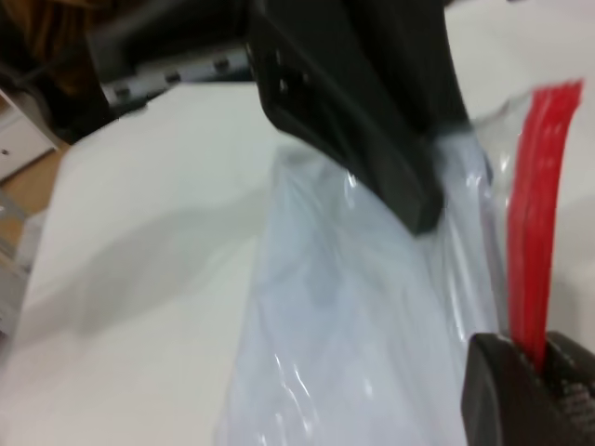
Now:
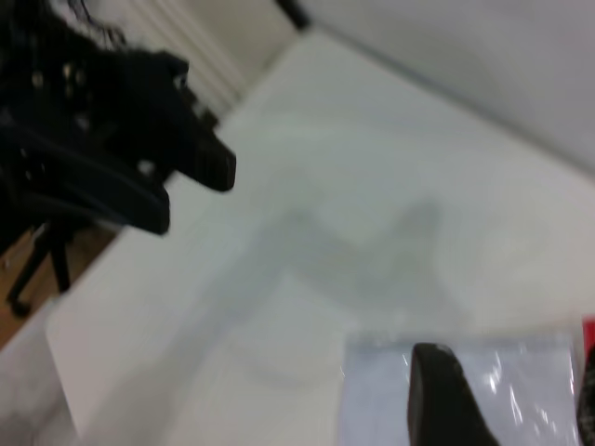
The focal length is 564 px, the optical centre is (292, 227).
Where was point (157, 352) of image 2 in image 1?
[151, 180]
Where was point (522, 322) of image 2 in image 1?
out of view
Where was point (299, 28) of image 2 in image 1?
out of view
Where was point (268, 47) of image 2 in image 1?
out of view
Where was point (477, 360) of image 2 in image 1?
[592, 284]
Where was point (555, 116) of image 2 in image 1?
out of view
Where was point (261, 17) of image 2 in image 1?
out of view
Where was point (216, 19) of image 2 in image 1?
out of view
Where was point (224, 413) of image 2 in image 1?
[190, 265]
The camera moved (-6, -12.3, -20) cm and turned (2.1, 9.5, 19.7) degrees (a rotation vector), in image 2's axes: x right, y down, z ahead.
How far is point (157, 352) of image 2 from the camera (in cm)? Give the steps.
Same point in image 1: (151, 180)
Lens distortion: small
Corrected for the turn = (151, 180) rotated by (-2.1, -9.5, -19.7) degrees = (44, 268)
Disparity in x = 44 - 157 = -113 px
Pixels from centre = 44 - 292 = -248 px
Depth = (focal length * move right - pixels from centre * move ahead) / disparity = (564 * (-6) - (-248) * (-20)) / (-113) = (-3384 - 4960) / (-113) = -8344 / (-113) = 73.8 cm
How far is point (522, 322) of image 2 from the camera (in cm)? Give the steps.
Same point in image 1: out of view, so can't triangulate
Estimated depth: about 49.7 cm
